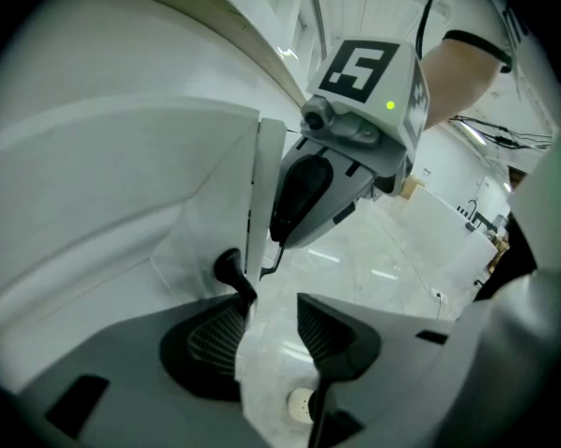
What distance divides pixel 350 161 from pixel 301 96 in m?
0.350

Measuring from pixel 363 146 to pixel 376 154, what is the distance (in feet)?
0.038

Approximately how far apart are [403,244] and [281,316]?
140.2cm

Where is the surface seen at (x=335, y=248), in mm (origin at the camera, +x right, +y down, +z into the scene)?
(388, 170, 954)

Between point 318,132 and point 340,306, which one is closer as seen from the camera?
point 340,306

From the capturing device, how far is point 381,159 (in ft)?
0.278

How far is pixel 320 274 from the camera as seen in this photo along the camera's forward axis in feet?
2.494

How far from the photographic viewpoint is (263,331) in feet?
1.631

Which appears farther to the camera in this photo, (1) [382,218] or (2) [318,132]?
(1) [382,218]

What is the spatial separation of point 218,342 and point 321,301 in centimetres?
6.7

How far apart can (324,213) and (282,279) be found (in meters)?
0.659

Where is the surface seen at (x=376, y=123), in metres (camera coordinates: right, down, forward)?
(0.066, -0.068, 0.075)

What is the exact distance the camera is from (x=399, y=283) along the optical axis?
78.6 cm

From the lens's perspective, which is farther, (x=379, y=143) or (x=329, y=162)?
(x=329, y=162)

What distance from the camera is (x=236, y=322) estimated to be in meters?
0.085

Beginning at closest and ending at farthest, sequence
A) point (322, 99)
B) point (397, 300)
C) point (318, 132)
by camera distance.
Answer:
point (322, 99)
point (318, 132)
point (397, 300)

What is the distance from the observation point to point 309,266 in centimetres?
79.5

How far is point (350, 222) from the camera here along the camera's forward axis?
129.8 cm

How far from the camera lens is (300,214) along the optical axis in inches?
4.97

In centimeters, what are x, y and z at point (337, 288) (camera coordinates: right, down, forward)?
(31.1, 34.9, 70.1)

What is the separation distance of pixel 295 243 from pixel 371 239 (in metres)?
1.287

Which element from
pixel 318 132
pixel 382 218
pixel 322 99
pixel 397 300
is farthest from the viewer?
pixel 382 218

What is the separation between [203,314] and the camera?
0.207ft
